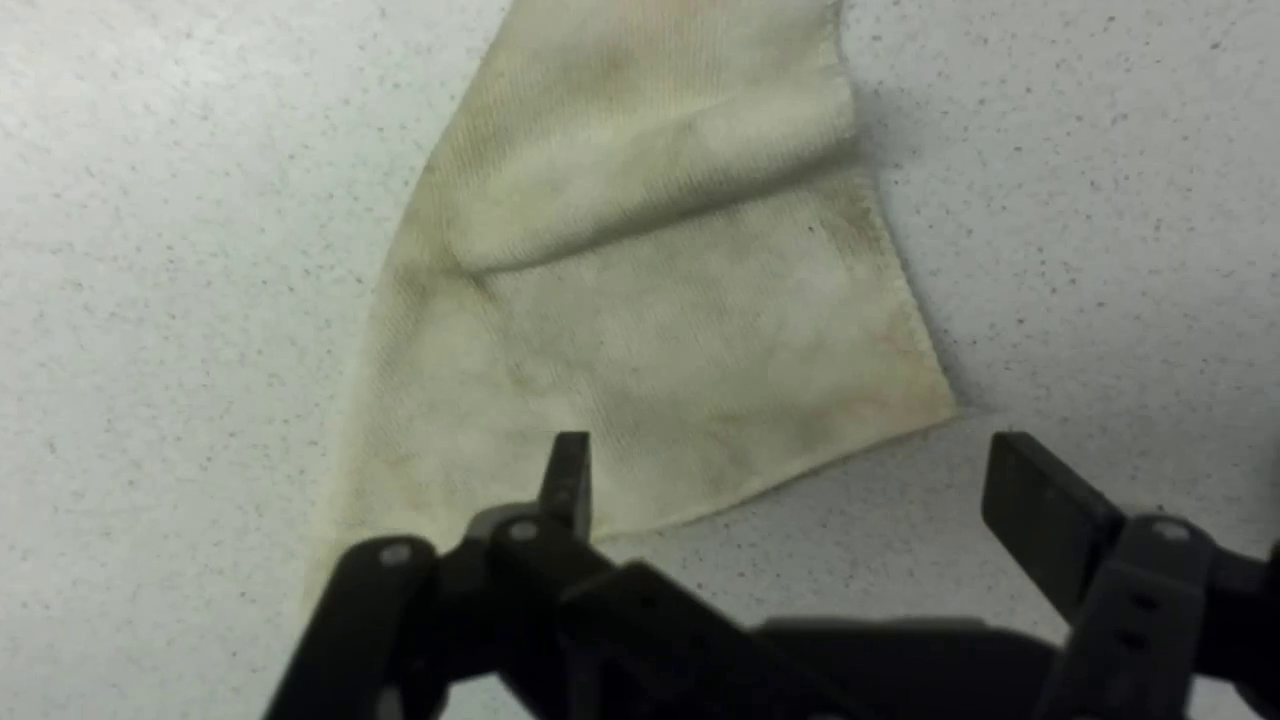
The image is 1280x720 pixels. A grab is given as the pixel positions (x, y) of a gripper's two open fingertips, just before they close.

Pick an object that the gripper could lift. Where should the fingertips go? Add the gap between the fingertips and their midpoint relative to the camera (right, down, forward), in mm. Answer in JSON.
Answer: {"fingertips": [[636, 93], [678, 255]], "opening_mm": 55, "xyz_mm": [5, -62, 247]}

